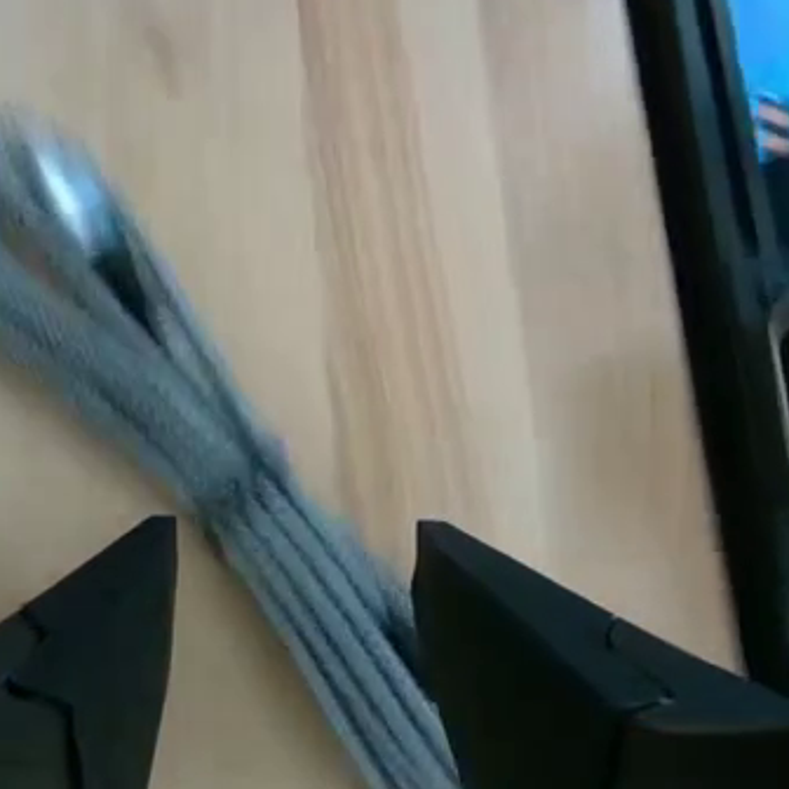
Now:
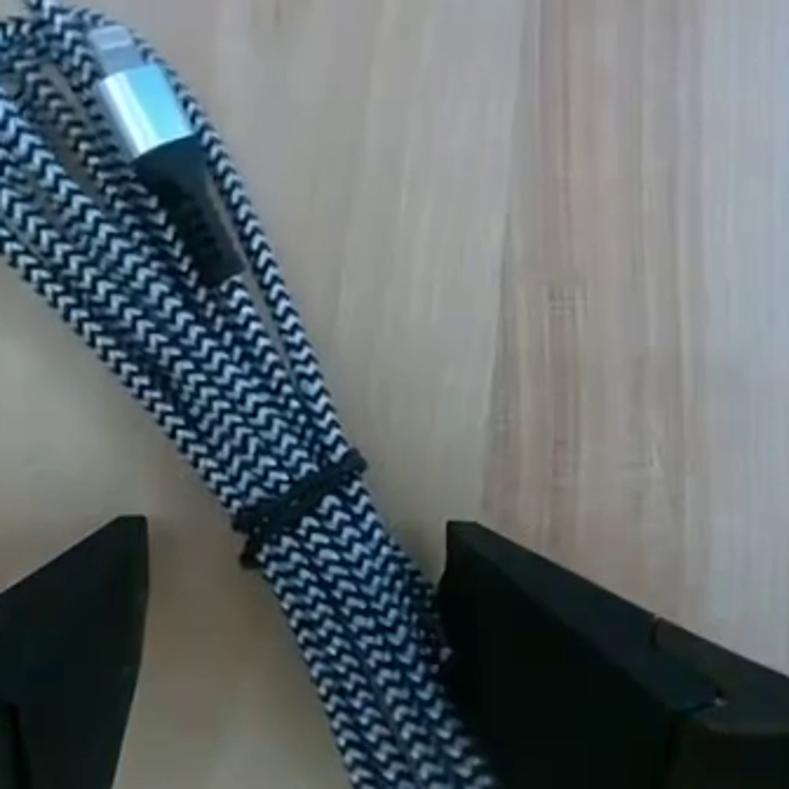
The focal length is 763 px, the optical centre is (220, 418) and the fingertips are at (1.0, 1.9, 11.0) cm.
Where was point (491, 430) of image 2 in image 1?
[338, 459]
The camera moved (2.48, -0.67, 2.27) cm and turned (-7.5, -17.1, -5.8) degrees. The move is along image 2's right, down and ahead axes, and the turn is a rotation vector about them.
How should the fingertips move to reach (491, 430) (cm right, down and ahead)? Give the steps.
In image 1: (338, 459)
Lens distortion: small
Corrected for the turn = (338, 459) rotated by (7.5, 17.1, 5.8) degrees = (590, 383)
Parallax in x = 590 - 491 = 99 px
Pixels from centre = 590 - 220 = 370 px
Depth = (focal length × move right - pixels from centre × move ahead) / parallax = (763 × 2.48 - 370 × 2.27) / 99 = (1892.24 - 839.9) / 99 = 1052.34 / 99 = 10.6 cm
Right of the camera = (x - centre x) × depth / focal length = (491 - 220) × 10.6 / 763 = 3.8 cm
Down from the camera = (y - centre y) × depth / focal length = (430 - 418) × 10.6 / 763 = 0.2 cm
Offset = (right, down, depth) - fingertips = (3.8, 0.2, 10.6) - (1.0, 1.9, 11.0) = (2.8, -1.7, -0.4) cm
Would the fingertips close on that exact spot? maybe
